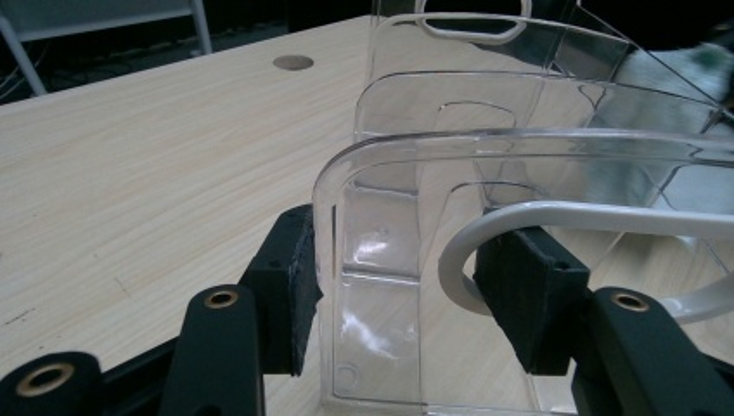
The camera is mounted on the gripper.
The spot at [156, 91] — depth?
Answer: 38.5 centimeters
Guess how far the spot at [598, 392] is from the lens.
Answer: 6.2 centimeters
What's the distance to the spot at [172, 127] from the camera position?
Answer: 33.6 centimeters
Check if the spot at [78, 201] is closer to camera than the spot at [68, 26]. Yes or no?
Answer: yes
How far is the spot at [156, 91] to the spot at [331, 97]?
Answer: 18.0 centimeters
